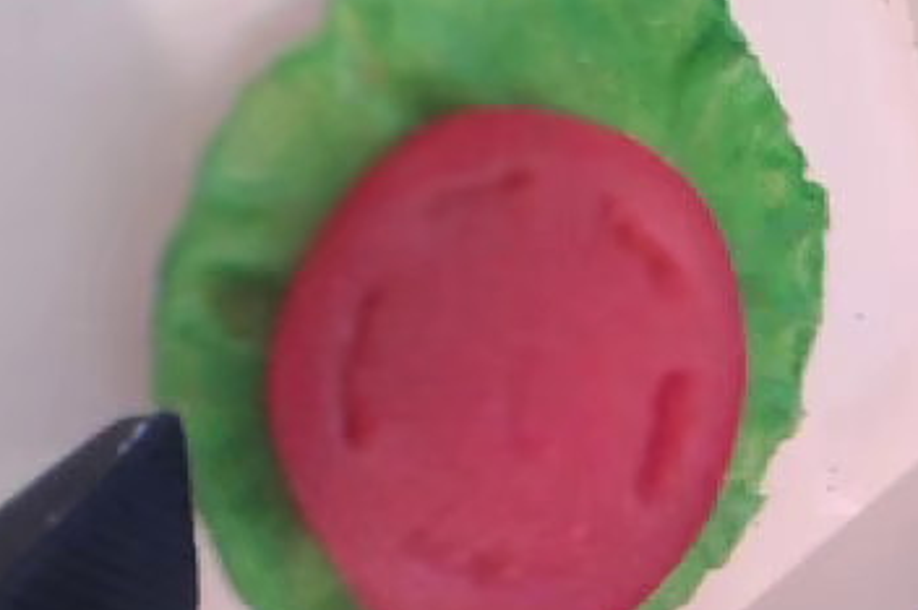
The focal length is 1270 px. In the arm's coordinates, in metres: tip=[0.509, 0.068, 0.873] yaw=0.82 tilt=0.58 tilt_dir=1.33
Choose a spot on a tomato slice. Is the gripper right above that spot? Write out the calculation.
Tomato slice: pixel (504, 381)
Spot straight below the gripper: (346, 343)
Error right in the picture ≈ 0.023 m
Error up in the picture ≈ -0.009 m
Picture right, in the arm's axes = (cos(yaw), sin(yaw)) = (cos(0.82), sin(0.82)) = (0.682, 0.731)
Picture up, in the arm's axes = (-sin(yaw), cos(yaw)) = (-0.731, 0.682)
Move = error right × picture right + error up × picture up = 0.023 × (0.682, 0.731) + (-0.009) × (-0.731, 0.682) = (0.022, 0.011) m
Goal = tip + move = (0.509, 0.068) + (0.022, 0.011) = (0.531, 0.079) m
Length of the move = √(0.022² + 0.011²) = 0.025 m
Lined up (within 0.02 m)? 0.025 ≥ 0.02, so no
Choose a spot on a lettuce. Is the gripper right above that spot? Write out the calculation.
Lettuce: pixel (755, 165)
Spot straight below the gripper: (346, 343)
Error right in the picture ≈ 0.087 m
Error up in the picture ≈ 0.017 m
Picture right, in the arm's axes = (cos(yaw), sin(yaw)) = (cos(0.82), sin(0.82)) = (0.682, 0.731)
Picture up, in the arm's axes = (-sin(yaw), cos(yaw)) = (-0.731, 0.682)
Move = error right × picture right + error up × picture up = 0.087 × (0.682, 0.731) + 0.017 × (-0.731, 0.682) = (0.047, 0.075) m
Goal = tip + move = (0.509, 0.068) + (0.047, 0.075) = (0.556, 0.143) m
Length of the move = √(0.047² + 0.075²) = 0.089 m
Lined up (within 0.02 m)? 0.089 ≥ 0.02, so no
